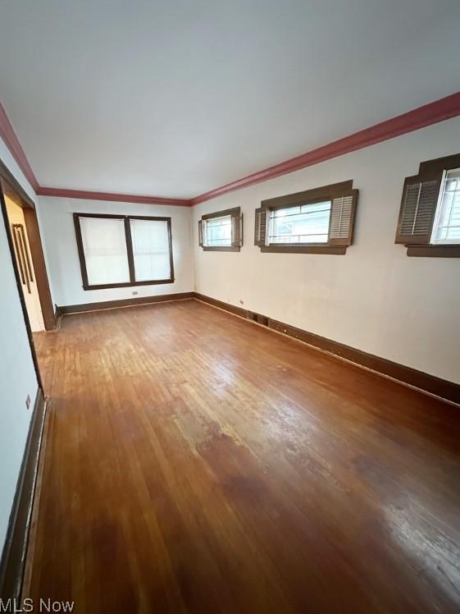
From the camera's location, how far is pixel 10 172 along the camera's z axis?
2.41 metres

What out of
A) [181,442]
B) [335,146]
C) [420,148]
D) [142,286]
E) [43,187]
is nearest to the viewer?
[181,442]

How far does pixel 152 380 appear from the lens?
8.88ft

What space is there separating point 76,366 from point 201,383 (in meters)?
1.63

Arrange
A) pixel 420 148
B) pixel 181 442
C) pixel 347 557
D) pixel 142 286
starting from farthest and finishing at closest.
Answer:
pixel 142 286 → pixel 420 148 → pixel 181 442 → pixel 347 557

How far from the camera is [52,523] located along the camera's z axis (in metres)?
1.30

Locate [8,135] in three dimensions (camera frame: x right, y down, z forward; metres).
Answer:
(-2.10, -1.62, 2.33)

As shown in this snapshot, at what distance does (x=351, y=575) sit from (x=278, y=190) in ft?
13.1

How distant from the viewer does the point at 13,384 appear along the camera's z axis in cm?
154

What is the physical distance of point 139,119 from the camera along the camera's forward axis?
2.27 metres

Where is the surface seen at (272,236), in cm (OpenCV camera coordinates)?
(70, -115, 406)

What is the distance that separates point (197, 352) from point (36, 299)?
301 centimetres

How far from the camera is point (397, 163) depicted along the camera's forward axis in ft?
7.93

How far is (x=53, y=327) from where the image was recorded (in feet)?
14.1

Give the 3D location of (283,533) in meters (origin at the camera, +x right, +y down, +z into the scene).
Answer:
(0.28, 1.17, 1.26)

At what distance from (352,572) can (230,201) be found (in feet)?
16.2

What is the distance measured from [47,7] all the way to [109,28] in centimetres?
28

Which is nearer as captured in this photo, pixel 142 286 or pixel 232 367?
pixel 232 367

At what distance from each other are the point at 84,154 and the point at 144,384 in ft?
9.58

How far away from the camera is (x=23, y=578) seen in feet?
3.54

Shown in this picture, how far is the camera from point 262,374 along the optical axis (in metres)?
2.83

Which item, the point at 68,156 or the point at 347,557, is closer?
the point at 347,557

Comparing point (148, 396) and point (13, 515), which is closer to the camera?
point (13, 515)
